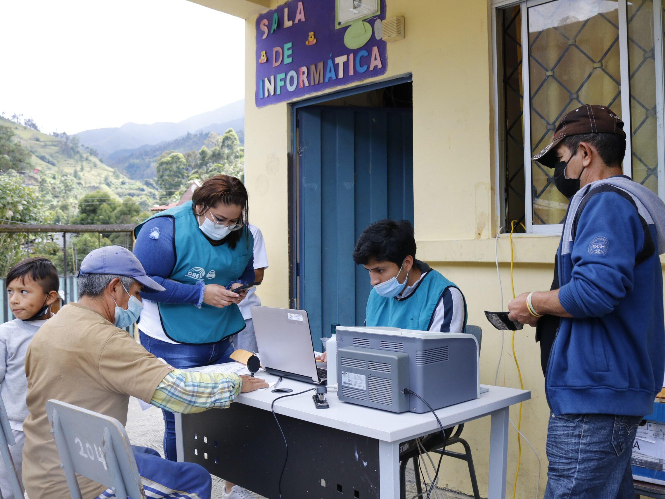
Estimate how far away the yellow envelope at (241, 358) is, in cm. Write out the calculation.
Opposite edges: (229, 355), (247, 363)
True size ≈ 9.3 cm
Apparent size = √((247 - 229)² + (363 - 355)²) = 20 px
Focal length ≈ 560 px
Depth = focal length · true size / apparent size = 560 · 9.3 / 20 = 260.4 cm
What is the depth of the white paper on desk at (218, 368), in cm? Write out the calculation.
Opposite edges: (186, 369), (250, 374)
True size ≈ 30.4 cm
Apparent size = √((250 - 186)² + (374 - 369)²) = 64 px
Depth = focal length · true size / apparent size = 560 · 30.4 / 64 = 266.0 cm
